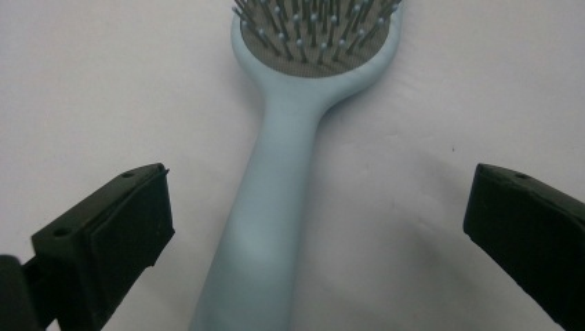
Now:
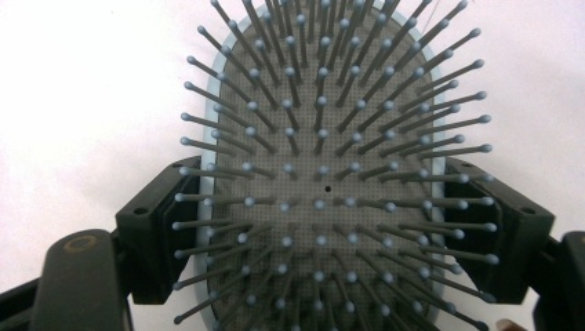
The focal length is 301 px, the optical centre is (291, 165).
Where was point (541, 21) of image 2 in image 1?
out of view
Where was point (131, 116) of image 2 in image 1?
out of view
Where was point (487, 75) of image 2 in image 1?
out of view
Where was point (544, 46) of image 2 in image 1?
out of view
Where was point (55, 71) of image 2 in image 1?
out of view
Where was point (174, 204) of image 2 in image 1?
on the gripper
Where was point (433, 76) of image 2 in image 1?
out of view
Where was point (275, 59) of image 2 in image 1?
out of view
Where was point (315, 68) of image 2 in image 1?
out of view
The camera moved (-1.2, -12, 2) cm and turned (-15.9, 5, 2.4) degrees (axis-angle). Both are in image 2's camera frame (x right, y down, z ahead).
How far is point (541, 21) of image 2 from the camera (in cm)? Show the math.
In image 1: out of view, so can't triangulate
Depth by eye: about 11.3 cm
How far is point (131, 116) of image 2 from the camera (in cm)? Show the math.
In image 1: out of view, so can't triangulate
Depth by eye: about 10.6 cm
